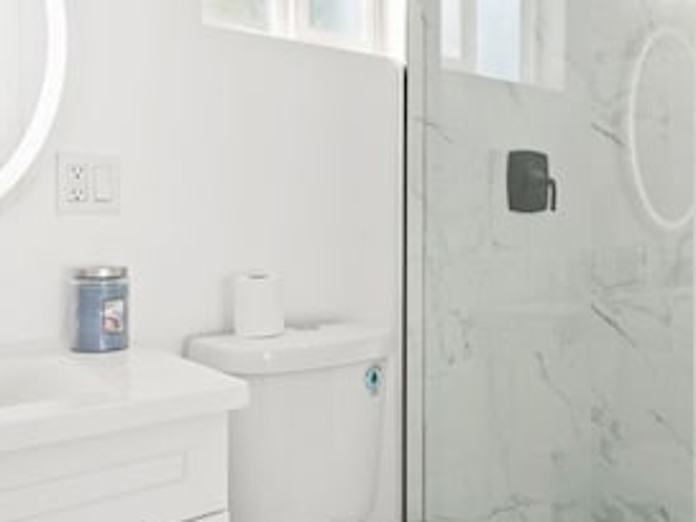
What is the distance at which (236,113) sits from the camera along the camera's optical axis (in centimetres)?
160

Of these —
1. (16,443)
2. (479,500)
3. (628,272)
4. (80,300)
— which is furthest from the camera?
(479,500)

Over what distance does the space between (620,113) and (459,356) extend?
2.29ft

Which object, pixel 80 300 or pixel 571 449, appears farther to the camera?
pixel 571 449

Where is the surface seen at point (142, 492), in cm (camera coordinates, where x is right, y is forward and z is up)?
(-26, 106, -29)

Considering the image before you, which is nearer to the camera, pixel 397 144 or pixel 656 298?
pixel 656 298

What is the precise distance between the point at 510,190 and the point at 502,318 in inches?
11.9

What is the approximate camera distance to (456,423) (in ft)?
6.33

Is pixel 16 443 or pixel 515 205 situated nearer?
pixel 16 443

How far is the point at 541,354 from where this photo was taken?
5.90ft

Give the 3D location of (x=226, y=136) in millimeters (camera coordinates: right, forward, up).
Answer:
(-240, 1587, 255)

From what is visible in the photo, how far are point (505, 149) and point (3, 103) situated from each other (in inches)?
41.0

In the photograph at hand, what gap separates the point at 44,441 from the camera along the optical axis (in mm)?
963

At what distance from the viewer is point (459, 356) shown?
192 cm

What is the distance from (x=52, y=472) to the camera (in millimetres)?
985

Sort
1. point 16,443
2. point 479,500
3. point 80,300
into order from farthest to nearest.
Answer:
1. point 479,500
2. point 80,300
3. point 16,443

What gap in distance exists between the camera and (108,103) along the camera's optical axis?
1433mm

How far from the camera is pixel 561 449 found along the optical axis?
181cm

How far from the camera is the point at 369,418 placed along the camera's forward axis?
157cm

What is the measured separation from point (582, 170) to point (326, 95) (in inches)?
23.2

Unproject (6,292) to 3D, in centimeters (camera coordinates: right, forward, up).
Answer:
(-56, 135, -5)

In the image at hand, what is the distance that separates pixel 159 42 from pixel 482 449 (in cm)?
118

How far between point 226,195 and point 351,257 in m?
0.36
